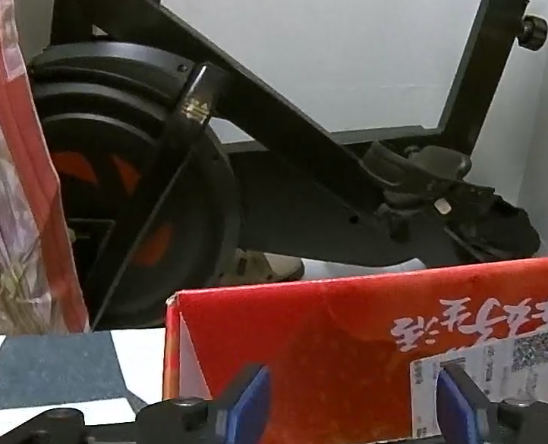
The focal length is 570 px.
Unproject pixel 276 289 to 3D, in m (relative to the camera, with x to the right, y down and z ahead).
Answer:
(0.001, 0.027, 0.227)

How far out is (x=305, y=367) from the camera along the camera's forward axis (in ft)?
0.819

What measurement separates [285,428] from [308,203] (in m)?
0.644

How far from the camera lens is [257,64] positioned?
1039 millimetres

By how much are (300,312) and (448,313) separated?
0.219ft

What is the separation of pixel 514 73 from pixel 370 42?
322mm

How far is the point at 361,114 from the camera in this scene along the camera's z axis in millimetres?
1104

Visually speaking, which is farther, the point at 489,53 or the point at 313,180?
the point at 313,180

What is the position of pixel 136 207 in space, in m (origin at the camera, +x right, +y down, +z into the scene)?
(-0.205, -0.022, 0.828)

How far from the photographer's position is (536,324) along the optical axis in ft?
0.823

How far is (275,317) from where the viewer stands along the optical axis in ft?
0.763

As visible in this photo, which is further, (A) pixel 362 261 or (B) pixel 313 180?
(A) pixel 362 261

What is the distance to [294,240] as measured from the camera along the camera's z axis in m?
0.943

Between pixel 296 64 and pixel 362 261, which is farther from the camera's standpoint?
pixel 296 64

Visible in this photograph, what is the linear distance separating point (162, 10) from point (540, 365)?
64.4cm

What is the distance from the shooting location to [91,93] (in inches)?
29.36

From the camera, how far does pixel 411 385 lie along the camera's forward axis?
0.861 ft

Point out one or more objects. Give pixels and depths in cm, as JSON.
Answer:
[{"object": "exercise bike", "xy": [270, 114], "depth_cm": 80.8}, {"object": "red box", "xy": [301, 338], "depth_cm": 24.0}, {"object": "patterned cloth", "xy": [58, 376], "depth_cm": 35.9}]
